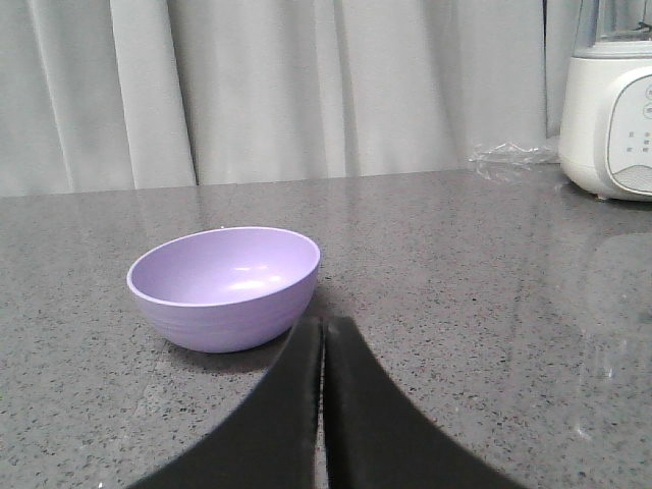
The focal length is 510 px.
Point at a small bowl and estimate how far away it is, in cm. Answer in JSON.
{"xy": [220, 290], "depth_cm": 40.3}
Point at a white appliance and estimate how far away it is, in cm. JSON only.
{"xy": [605, 140], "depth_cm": 56.1}
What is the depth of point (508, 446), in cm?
26.1
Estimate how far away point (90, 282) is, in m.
0.47
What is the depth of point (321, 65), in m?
0.76
